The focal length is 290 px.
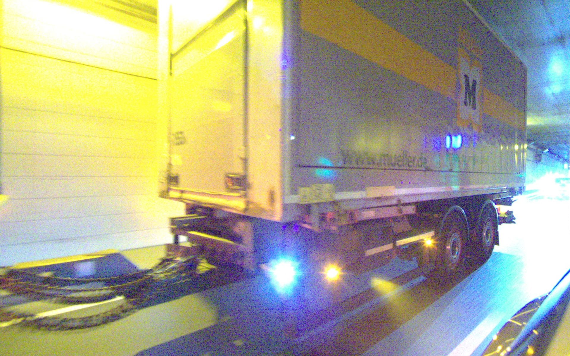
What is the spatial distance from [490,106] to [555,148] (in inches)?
1733

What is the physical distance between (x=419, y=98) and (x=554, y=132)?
27824 mm

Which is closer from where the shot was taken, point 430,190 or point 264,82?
point 264,82

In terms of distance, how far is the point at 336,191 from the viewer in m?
2.47

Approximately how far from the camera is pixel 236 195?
237 cm

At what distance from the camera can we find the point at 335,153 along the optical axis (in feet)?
7.85

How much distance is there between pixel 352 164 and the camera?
8.13ft

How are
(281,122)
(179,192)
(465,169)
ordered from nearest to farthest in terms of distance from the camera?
(281,122) < (179,192) < (465,169)

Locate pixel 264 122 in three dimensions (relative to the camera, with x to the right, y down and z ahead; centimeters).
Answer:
(-12, -36, 210)

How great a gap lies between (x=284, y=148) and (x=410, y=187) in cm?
175

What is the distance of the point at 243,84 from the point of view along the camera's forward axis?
232 cm

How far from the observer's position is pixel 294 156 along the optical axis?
6.46 feet

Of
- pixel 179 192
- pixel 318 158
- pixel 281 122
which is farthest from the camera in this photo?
pixel 179 192

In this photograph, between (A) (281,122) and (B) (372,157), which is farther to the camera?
(B) (372,157)

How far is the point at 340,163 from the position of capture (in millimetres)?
2409

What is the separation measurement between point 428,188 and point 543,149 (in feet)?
133

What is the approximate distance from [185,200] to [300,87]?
1809 mm

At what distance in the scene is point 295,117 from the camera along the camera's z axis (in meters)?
1.95

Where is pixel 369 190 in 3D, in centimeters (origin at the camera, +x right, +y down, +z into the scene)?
(76, 13, 254)

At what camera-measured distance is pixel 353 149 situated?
239cm

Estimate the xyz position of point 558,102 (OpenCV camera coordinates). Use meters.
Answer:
(12.54, -3.13, 13.31)

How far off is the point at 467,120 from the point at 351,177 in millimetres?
2824

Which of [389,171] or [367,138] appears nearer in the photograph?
[367,138]
